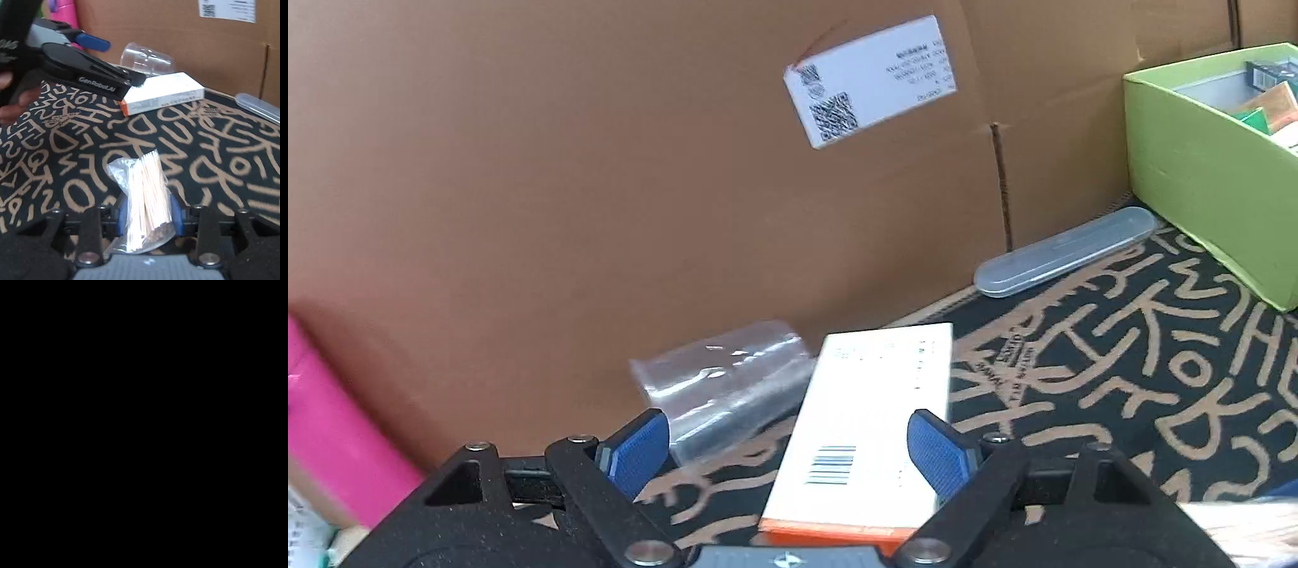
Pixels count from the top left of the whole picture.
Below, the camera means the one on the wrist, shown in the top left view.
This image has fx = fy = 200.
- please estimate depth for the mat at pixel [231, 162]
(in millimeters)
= 186
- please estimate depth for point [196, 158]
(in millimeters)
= 196
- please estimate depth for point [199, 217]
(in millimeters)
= 84
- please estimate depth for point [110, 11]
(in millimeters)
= 351
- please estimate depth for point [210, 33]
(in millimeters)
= 250
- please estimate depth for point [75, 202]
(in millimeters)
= 174
